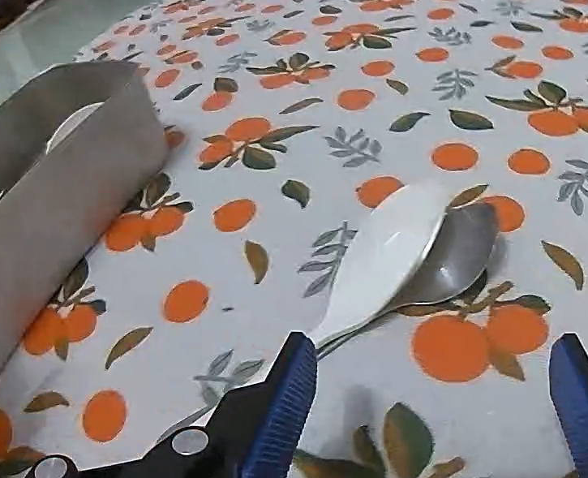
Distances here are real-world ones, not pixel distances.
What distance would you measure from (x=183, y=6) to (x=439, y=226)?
1.533 feet

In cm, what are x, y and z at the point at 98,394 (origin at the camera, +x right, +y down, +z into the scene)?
(-7.9, 5.9, 17.9)

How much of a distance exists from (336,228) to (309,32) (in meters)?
0.223

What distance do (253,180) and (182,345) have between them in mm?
94

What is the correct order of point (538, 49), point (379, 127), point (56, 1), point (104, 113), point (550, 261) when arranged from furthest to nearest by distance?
point (56, 1), point (538, 49), point (379, 127), point (104, 113), point (550, 261)

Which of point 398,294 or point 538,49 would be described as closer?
point 398,294

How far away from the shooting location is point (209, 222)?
232mm

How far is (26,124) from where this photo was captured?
1.000 feet

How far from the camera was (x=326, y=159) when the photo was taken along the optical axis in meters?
0.243

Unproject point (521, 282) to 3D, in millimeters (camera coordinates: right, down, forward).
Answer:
(80, 16, 165)

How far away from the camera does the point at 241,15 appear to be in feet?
1.445

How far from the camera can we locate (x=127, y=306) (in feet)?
0.681

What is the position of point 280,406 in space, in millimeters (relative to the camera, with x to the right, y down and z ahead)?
(-4, 33, 98)

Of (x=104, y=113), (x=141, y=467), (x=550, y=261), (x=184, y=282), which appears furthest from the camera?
(x=104, y=113)

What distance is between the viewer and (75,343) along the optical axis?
20.0 centimetres

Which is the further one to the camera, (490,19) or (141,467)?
(490,19)

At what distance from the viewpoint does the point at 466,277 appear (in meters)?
0.163

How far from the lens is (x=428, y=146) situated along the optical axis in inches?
9.14

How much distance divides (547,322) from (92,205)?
210 mm

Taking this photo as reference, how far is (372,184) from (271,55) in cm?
17.8

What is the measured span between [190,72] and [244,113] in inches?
3.68

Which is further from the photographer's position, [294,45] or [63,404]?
[294,45]

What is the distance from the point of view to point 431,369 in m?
0.152
